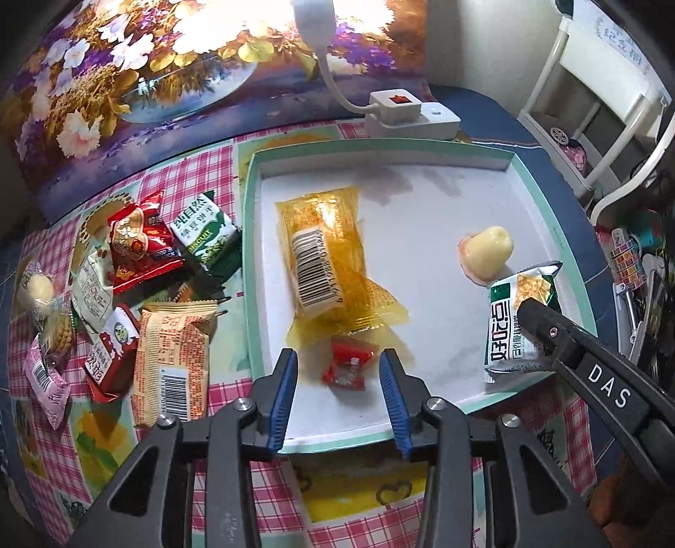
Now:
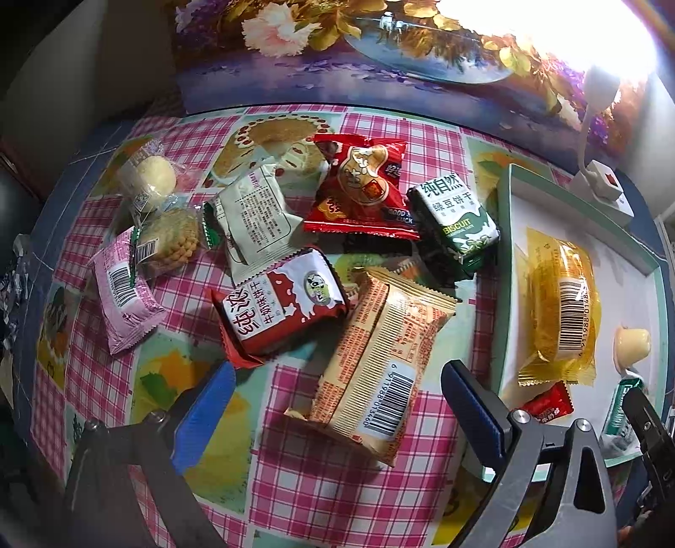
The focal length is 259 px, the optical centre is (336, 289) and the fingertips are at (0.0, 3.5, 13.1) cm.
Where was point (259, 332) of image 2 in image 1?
[104, 376]
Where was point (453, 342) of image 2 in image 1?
[231, 334]
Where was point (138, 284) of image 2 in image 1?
[50, 372]
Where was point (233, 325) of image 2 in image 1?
[93, 377]
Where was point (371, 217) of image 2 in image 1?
[148, 265]
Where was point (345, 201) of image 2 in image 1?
[129, 262]
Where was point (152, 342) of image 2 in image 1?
[73, 411]
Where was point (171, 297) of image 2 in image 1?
[72, 374]
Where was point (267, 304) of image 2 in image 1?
[103, 355]
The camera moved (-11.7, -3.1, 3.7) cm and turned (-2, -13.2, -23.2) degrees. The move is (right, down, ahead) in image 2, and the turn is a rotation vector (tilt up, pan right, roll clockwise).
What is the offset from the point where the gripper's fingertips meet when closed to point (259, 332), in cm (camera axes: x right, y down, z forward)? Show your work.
In image 1: (104, 376)
Lens distortion: too large to triangulate
Depth by eye: about 13.6 cm
Right of the camera: about -4.2 cm
Down from the camera: about 2.4 cm
From the fingertips = (right, down, depth) - fingertips = (-4.2, 2.4, 13.6) - (0.0, 3.5, 13.1) = (-4.2, -1.1, 0.5) cm
Would the fingertips close on that exact spot? maybe
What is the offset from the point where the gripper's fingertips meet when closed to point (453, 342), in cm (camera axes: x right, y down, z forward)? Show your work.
In image 1: (231, 334)
Lens distortion: too large to triangulate
Depth by eye: about 15.3 cm
Right of the camera: about 7.6 cm
Down from the camera: about 3.4 cm
From the fingertips = (right, down, depth) - fingertips = (7.6, 3.4, 15.3) - (0.0, 3.5, 13.1) = (7.6, -0.1, 2.2) cm
Would the fingertips close on that exact spot? no
